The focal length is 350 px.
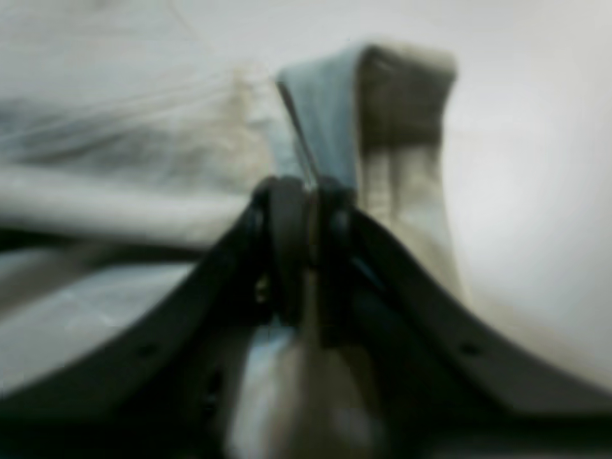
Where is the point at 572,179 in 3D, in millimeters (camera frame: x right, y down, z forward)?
(90, -17, 117)

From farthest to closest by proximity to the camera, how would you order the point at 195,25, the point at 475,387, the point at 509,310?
the point at 195,25, the point at 509,310, the point at 475,387

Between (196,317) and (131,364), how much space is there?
0.043 ft

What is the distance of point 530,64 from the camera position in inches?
5.04

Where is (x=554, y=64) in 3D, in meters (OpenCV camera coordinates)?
(0.092, -0.061, 0.127)

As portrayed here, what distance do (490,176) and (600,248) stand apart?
0.134 ft

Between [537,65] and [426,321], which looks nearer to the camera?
[426,321]

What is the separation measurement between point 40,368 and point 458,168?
5.94 inches

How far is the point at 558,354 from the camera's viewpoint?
4.09 inches

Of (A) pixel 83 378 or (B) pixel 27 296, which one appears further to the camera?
(B) pixel 27 296

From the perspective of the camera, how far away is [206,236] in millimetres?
116

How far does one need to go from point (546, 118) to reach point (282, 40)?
0.102 metres

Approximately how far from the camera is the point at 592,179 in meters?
0.116

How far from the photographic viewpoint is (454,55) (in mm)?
131

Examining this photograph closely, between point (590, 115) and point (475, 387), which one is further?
point (590, 115)

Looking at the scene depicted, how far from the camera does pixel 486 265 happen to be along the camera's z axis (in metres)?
0.112

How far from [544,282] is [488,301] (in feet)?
0.062

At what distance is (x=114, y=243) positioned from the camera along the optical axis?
11.8cm

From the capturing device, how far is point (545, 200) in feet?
0.379

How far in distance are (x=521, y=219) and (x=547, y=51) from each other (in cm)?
6.8

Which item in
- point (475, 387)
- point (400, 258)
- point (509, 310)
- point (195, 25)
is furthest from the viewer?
point (195, 25)

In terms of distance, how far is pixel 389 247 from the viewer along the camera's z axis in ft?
0.267

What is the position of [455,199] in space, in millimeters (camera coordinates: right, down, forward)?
(51, -10, 118)
